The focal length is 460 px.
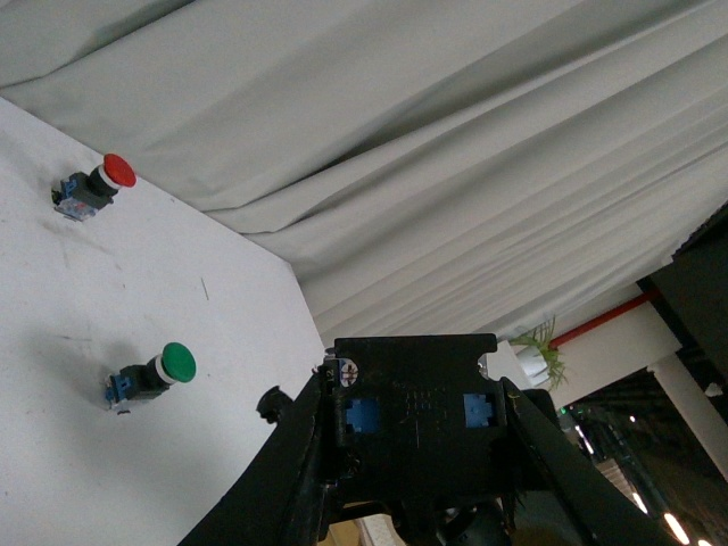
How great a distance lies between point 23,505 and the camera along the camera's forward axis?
0.295 meters

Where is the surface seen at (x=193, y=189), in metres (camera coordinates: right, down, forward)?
(-0.256, -0.135, 0.677)

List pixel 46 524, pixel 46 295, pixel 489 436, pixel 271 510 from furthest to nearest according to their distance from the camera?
pixel 46 295, pixel 46 524, pixel 489 436, pixel 271 510

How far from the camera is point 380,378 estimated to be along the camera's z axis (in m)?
0.086

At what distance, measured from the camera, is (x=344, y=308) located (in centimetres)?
117.7

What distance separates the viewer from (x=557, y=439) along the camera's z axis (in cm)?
7.7

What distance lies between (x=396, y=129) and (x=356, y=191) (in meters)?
0.166

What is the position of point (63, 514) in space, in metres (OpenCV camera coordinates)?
(-0.212, 0.165, 0.315)

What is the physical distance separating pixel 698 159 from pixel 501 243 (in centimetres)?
64.8

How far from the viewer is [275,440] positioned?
0.075 metres

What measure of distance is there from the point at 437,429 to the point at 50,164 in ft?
1.787

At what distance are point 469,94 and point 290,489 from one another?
0.736m

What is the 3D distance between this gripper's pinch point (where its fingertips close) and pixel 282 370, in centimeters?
67.7

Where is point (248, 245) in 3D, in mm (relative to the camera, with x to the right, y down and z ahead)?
(-227, -67, 885)

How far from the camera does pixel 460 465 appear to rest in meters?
0.083

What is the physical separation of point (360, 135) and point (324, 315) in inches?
22.54

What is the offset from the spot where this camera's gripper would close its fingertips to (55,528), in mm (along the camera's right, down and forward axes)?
(-220, 148, 205)

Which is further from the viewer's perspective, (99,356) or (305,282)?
(305,282)

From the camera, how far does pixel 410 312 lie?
145.3 cm

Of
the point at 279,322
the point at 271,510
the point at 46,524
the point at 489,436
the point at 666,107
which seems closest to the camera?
the point at 271,510

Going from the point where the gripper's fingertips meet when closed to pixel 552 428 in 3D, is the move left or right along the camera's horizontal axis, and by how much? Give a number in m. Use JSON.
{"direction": "right", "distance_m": 0.024}

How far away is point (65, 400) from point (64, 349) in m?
0.046

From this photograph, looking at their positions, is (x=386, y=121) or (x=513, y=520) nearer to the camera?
(x=513, y=520)

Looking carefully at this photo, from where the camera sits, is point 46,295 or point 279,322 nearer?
point 46,295

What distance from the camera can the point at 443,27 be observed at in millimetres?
567

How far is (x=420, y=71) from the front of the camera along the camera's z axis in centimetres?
62.0

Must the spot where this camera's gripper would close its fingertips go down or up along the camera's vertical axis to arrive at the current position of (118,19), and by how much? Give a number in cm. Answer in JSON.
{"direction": "up", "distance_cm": 26.5}
